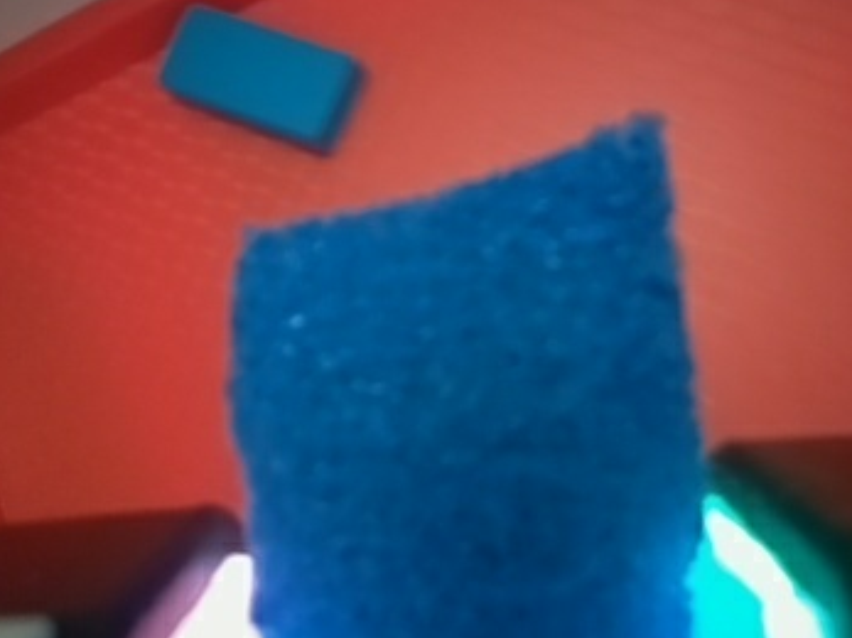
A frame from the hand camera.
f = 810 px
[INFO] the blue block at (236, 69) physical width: 0.030m
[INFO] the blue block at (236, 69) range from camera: 0.249m
